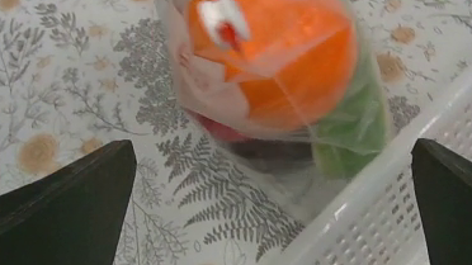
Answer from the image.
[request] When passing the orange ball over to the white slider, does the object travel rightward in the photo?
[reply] no
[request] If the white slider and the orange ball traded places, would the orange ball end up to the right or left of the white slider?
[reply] left
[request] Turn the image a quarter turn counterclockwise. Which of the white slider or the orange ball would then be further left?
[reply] the white slider
